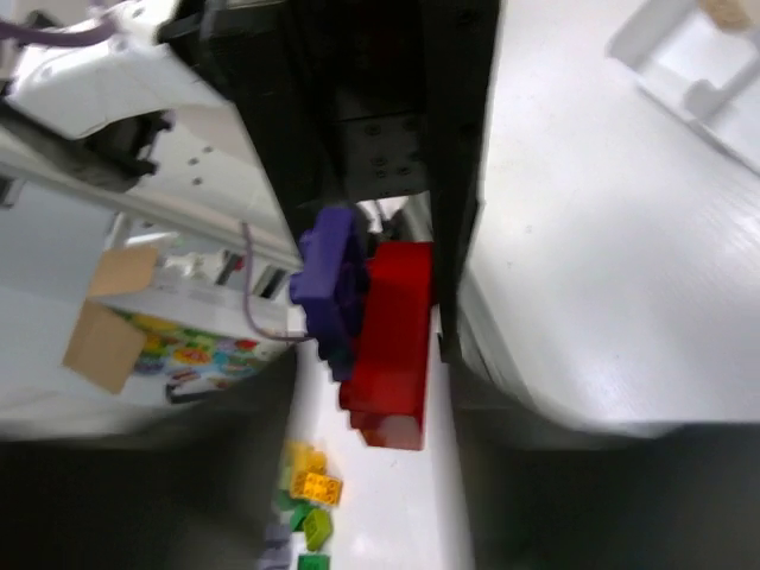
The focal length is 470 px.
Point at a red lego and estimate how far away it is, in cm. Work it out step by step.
Location: (401, 309)
Edges: (359, 342), (427, 347)
Span in the image = √((427 - 359)² + (347 - 342)²) = 68 px
Physical span ≈ 2.1 cm
Distance = focal length × physical span / span in the image = 470 × 2.1 / 68 = 14.5 cm
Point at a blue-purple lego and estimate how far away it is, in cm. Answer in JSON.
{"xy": [330, 287], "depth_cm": 12.0}
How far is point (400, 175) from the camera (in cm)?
19.7
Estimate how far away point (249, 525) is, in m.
0.100
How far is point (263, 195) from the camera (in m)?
0.503
